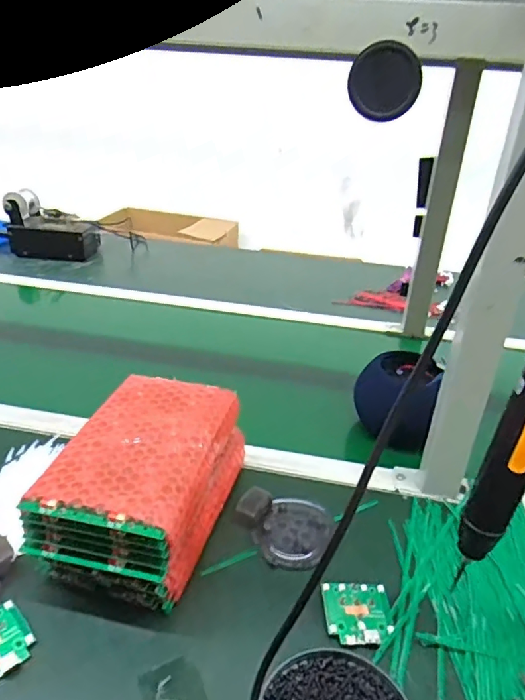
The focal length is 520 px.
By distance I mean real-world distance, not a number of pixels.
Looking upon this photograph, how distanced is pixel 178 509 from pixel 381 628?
8.05 inches

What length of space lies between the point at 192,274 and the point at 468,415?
3.233 ft

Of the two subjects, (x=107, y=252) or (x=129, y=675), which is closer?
(x=129, y=675)

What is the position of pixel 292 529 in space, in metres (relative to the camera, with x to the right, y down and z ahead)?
(0.031, 0.186, 0.535)

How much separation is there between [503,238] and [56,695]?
523 millimetres

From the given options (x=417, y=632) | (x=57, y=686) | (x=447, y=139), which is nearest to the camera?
(x=57, y=686)

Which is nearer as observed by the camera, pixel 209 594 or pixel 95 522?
pixel 95 522

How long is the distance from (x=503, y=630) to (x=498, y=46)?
504 millimetres

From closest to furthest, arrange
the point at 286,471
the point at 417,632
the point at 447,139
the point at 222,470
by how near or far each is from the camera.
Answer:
the point at 417,632 → the point at 222,470 → the point at 286,471 → the point at 447,139

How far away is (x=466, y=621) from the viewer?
0.460 m

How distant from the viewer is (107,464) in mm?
453

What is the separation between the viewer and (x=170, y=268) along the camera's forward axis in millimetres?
1413

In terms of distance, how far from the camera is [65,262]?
4.067ft

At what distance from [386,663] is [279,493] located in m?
0.210

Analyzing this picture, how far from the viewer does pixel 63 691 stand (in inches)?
15.62

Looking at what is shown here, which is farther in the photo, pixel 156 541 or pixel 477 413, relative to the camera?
pixel 477 413

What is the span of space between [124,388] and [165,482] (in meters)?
0.159

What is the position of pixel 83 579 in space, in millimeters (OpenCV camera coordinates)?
(-159, 203, 459)

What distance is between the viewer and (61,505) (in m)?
0.416

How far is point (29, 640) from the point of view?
16.50 inches

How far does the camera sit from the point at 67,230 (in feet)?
4.059

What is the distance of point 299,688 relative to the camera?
38.8cm

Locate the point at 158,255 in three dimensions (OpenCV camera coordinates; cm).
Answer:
(-28.3, -25.8, 141.7)
